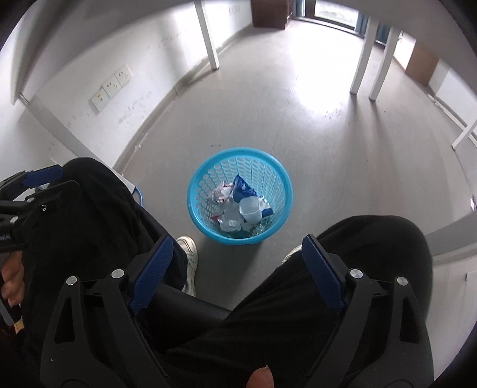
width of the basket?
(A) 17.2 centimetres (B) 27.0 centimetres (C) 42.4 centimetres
(B) 27.0 centimetres
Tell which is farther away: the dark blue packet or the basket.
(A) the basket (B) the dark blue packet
(B) the dark blue packet
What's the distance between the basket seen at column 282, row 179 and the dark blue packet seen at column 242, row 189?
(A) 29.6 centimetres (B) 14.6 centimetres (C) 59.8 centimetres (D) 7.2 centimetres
(B) 14.6 centimetres
